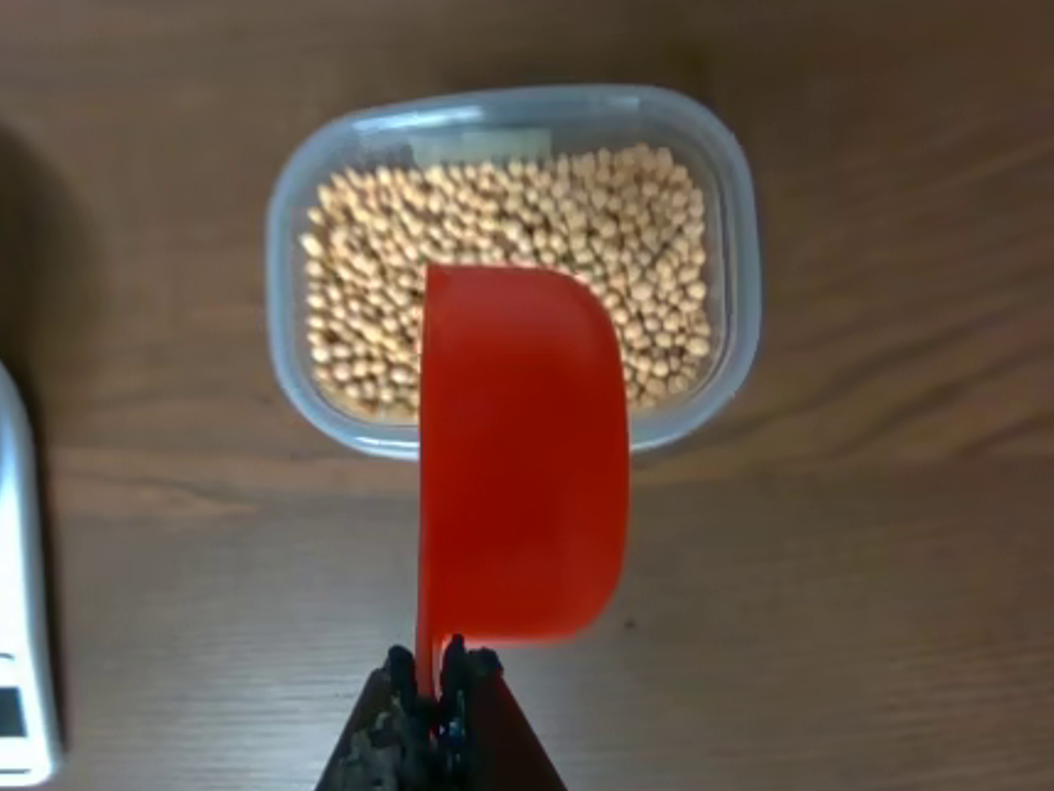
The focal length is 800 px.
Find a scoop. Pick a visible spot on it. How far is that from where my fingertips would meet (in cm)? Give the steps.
Where the fingertips would meet: pixel (408, 731), depth: about 9.5 cm
Scoop: pixel (524, 438), depth: about 9.5 cm
Ahead = object depth - fingertip depth = 9.5 - 9.5 = 0.0 cm
Right of the fingertips: about 1.4 cm
Down from the fingertips: about -3.5 cm
Straight-line distance = sqrt(ahead^2 + right^2 + down^2) = sqrt(0.0^2 + 1.4^2 + (-3.5)^2) = 3.8 cm
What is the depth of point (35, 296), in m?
0.363
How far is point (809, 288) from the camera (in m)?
0.316
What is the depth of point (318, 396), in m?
0.270
